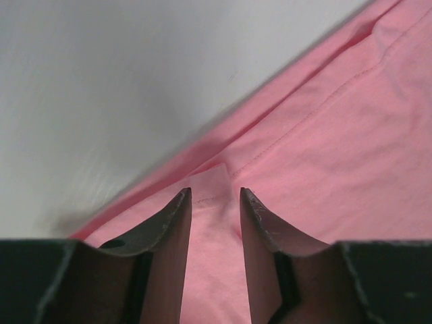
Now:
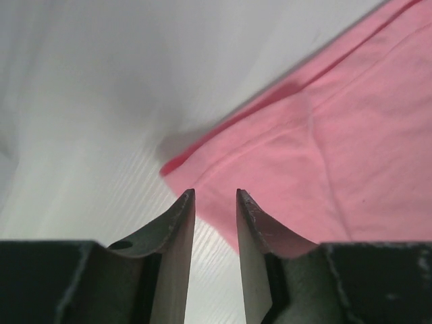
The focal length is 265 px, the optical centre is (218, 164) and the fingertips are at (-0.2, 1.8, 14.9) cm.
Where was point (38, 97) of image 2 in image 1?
out of view
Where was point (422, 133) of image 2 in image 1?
[374, 187]
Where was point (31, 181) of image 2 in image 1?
out of view
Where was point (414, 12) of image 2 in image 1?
[350, 57]
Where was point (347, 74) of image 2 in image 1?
[274, 130]
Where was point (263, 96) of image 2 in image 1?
[177, 158]
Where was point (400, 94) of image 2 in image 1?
[344, 146]
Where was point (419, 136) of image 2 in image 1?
[371, 190]
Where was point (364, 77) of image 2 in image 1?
[297, 132]
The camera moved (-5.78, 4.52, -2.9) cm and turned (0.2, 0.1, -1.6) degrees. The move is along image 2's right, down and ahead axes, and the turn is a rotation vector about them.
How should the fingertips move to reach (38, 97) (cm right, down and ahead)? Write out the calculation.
Match in image 1: out of view, so can't triangulate
Depth by eye ≈ 16.1 cm
Right of the camera ≈ -11.1 cm
Down from the camera ≈ -4.1 cm
From the fingertips = (right, down, depth) − fingertips = (-11.1, -4.1, 16.1) − (-0.2, 1.8, 14.9) = (-10.9, -5.9, 1.2) cm
Between the fingers? no
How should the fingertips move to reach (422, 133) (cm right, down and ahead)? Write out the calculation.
Match in image 1: (374, 187)
Lens distortion: small
Corrected for the turn = (374, 187) rotated by (-0.2, -0.1, 1.6) degrees = (373, 192)
Disparity in y = 192 − 133 = 59 px
Pixels from centre = 192 − 164 = 28 px
Depth = (focal length × move down − pixels from centre × move ahead) / disparity = (265 × 4.52 − 28 × (-2.9)) / 59 = (1197.8 − (-81.2)) / 59 = 1279 / 59 = 21.7 cm
Right of the camera ≈ 17.0 cm
Down from the camera ≈ -2.6 cm
From the fingertips = (right, down, depth) − fingertips = (17.0, -2.6, 21.7) − (-0.2, 1.8, 14.9) = (17.2, -4.4, 6.8) cm
Between the fingers? no
